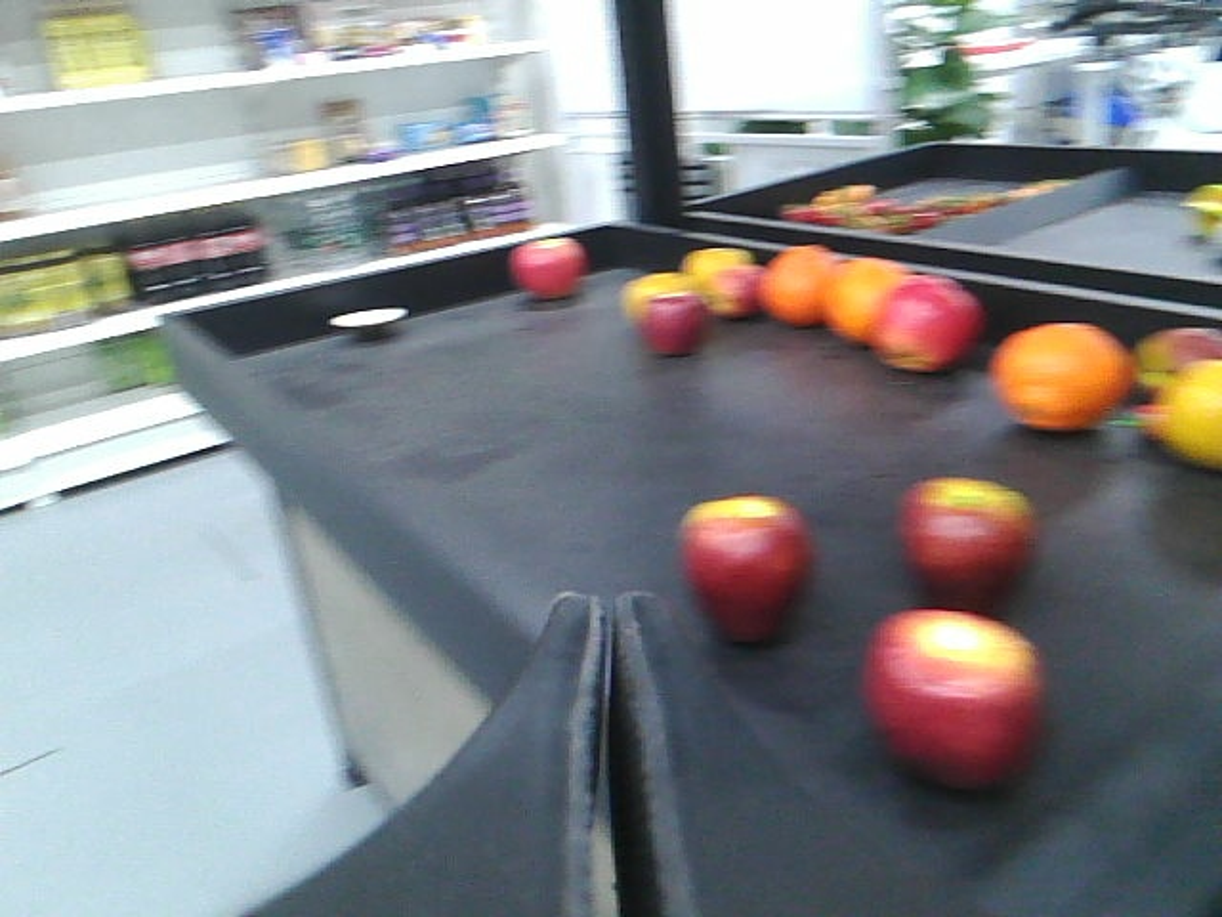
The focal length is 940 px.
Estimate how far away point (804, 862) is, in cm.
6.4
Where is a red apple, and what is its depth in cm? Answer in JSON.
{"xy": [930, 319], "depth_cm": 92.9}
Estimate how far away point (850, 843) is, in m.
0.07
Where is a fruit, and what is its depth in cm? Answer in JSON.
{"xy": [951, 682], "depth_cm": 42.2}
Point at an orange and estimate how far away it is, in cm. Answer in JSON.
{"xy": [1062, 373], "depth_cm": 77.0}
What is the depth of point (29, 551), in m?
2.37
